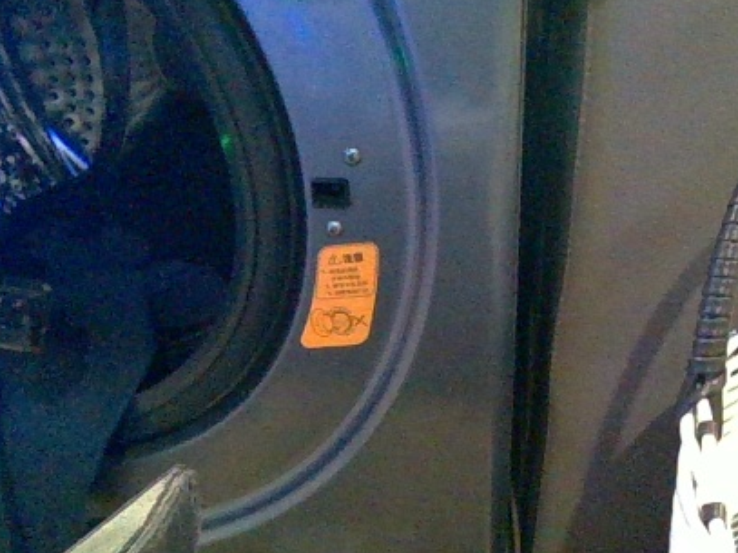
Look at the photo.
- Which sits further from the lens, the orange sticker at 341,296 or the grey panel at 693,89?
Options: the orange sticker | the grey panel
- the orange sticker
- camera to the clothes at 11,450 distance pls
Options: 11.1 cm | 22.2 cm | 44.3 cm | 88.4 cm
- 44.3 cm
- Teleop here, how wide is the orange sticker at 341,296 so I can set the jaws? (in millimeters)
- 32 mm
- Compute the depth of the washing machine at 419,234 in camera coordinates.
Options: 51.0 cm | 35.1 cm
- 35.1 cm
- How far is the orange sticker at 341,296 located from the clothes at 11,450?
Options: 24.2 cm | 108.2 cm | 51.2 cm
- 24.2 cm
